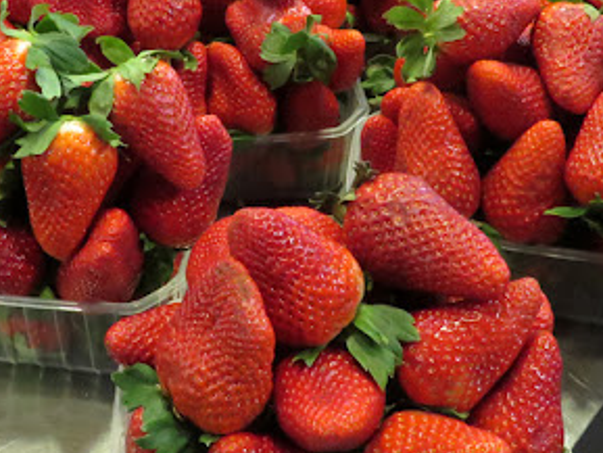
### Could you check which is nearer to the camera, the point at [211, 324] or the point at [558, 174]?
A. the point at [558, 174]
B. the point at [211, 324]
B.

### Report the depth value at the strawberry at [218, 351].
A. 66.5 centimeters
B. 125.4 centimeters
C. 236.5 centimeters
A.

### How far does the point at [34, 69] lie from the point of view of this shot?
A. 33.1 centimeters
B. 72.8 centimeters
B.

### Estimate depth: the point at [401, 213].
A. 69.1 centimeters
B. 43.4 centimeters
A.

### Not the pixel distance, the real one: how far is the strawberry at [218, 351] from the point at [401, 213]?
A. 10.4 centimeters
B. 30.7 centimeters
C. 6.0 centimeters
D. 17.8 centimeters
A.

